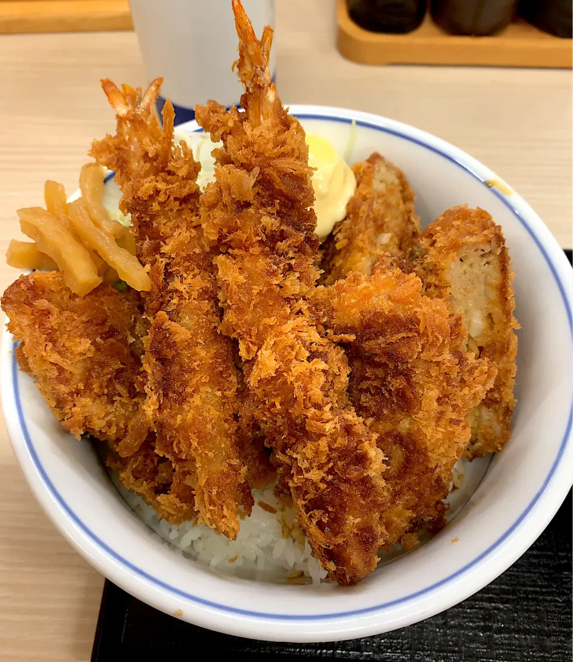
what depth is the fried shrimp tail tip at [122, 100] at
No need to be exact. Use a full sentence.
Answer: The fried shrimp tail tip at [122, 100] has a depth from the camera of 22 centimetres.
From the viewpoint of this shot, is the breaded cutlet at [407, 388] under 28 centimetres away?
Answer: Yes.
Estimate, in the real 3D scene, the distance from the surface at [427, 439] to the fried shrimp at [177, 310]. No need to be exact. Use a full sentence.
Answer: The vector from the surface at [427, 439] to the fried shrimp at [177, 310] has a length of 8 centimetres.
